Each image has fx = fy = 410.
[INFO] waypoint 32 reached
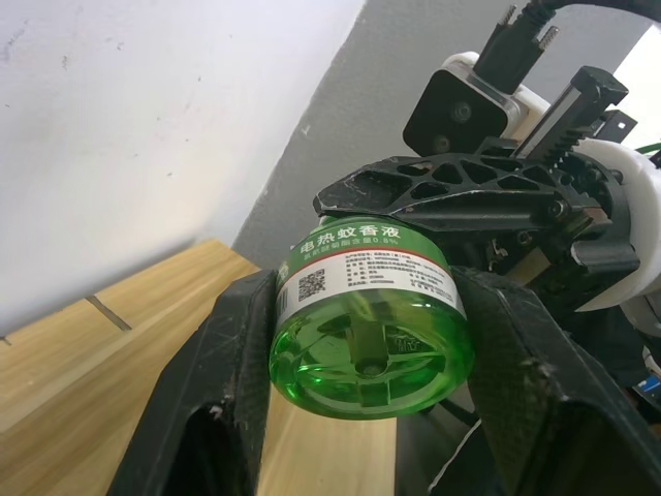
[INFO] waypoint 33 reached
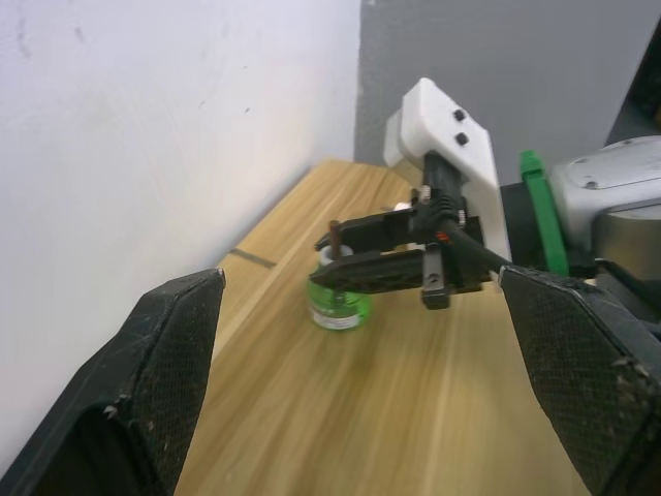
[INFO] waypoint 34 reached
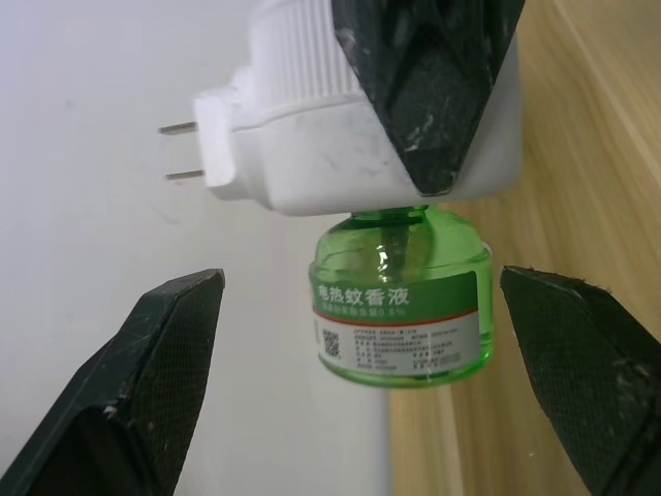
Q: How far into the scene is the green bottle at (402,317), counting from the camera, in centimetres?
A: 8.9
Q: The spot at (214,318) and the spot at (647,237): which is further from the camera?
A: spot at (647,237)
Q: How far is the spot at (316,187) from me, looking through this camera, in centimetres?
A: 7.8
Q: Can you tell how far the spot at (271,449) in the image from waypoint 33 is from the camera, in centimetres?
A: 20.9
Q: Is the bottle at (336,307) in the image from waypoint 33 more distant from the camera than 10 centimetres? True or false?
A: true
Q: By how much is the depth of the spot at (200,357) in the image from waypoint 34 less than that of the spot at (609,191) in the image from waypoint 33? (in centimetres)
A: 9.5
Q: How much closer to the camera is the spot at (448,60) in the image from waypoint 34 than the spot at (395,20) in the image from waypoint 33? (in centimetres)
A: 47.5
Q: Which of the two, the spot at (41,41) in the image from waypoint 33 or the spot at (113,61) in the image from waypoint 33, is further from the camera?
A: spot at (113,61) in the image from waypoint 33
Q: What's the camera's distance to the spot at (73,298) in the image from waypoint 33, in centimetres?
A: 23.7
